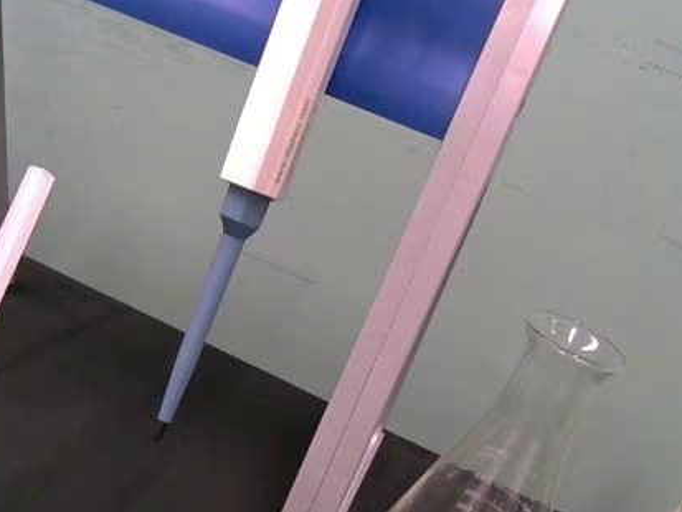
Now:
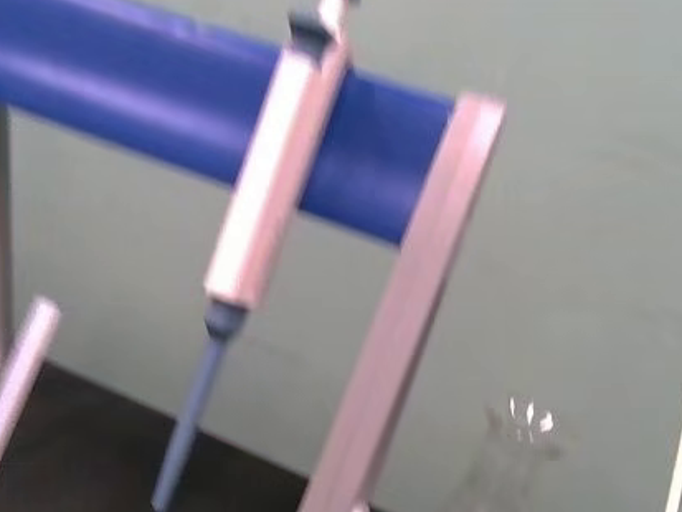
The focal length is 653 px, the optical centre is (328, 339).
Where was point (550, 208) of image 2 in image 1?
[586, 124]
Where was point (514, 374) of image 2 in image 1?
[533, 301]
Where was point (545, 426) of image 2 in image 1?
[589, 347]
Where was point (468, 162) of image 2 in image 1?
[528, 40]
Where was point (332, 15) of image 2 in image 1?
out of view
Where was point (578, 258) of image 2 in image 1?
[612, 180]
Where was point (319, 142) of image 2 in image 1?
[355, 13]
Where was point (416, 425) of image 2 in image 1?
[428, 350]
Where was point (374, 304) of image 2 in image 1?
[390, 222]
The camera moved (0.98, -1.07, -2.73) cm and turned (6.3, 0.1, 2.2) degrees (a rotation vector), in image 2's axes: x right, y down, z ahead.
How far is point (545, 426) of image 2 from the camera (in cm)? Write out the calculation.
In image 1: (589, 347)
Lens distortion: small
Without the rotation = (589, 347) rotated by (-6.3, -0.1, -2.2) degrees = (591, 409)
Disparity in x = 591 − 545 = 46 px
Pixels from centre = 591 − 328 = 263 px
Depth = (focal length × move right − pixels from centre × move ahead) / disparity = (653 × 0.98 − 263 × (-2.73)) / 46 = (639.94 − (-717.99)) / 46 = 1357.93 / 46 = 29.5 cm
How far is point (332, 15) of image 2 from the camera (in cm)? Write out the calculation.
In image 1: out of view, so can't triangulate
Depth ≈ 26.8 cm
